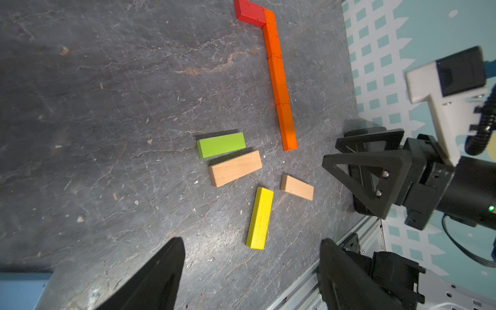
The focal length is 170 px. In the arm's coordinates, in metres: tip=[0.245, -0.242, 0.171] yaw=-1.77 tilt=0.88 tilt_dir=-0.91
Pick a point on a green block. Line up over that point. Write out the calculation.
Green block: pixel (216, 145)
Where the gripper would land: (172, 210)
Gap right in the image ~ 0.050 m
Gap up in the image ~ 0.080 m
Image right, in the arm's axes = (cos(yaw), sin(yaw)) = (cos(-1.77), sin(-1.77)) = (-0.198, -0.980)
Image up, in the arm's axes = (-sin(yaw), cos(yaw)) = (0.980, -0.198)
Move = gap right * image right + gap up * image up = 0.050 * (-0.198, -0.980) + 0.080 * (0.980, -0.198) = (0.068, -0.065) m
New position = tip + move = (0.245, -0.242) + (0.068, -0.065) = (0.313, -0.307) m
Distance to move = sqrt(0.068**2 + (-0.065)**2) = 0.094 m
Lined up before moving (within 0.02 m)? 0.094 >= 0.02, so no
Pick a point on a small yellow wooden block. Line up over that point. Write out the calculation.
Small yellow wooden block: pixel (259, 224)
Where the gripper would land: (172, 210)
Gap right in the image ~ 0.130 m
Gap up in the image ~ -0.032 m
Image right, in the arm's axes = (cos(yaw), sin(yaw)) = (cos(-1.77), sin(-1.77)) = (-0.198, -0.980)
Image up, in the arm's axes = (-sin(yaw), cos(yaw)) = (0.980, -0.198)
Move = gap right * image right + gap up * image up = 0.130 * (-0.198, -0.980) + (-0.032) * (0.980, -0.198) = (-0.057, -0.121) m
New position = tip + move = (0.245, -0.242) + (-0.057, -0.121) = (0.188, -0.363) m
Distance to move = sqrt((-0.057)**2 + (-0.121)**2) = 0.134 m
Lined up before moving (within 0.02 m)? 0.134 >= 0.02, so no
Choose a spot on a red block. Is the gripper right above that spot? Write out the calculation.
Red block: pixel (250, 13)
Where the gripper would land: (172, 210)
Gap right in the image ~ 0.110 m
Gap up in the image ~ 0.316 m
Image right, in the arm's axes = (cos(yaw), sin(yaw)) = (cos(-1.77), sin(-1.77)) = (-0.198, -0.980)
Image up, in the arm's axes = (-sin(yaw), cos(yaw)) = (0.980, -0.198)
Move = gap right * image right + gap up * image up = 0.110 * (-0.198, -0.980) + 0.316 * (0.980, -0.198) = (0.288, -0.170) m
New position = tip + move = (0.245, -0.242) + (0.288, -0.170) = (0.533, -0.412) m
Distance to move = sqrt(0.288**2 + (-0.170)**2) = 0.334 m
Lined up (within 0.02 m)? 0.334 >= 0.02, so no
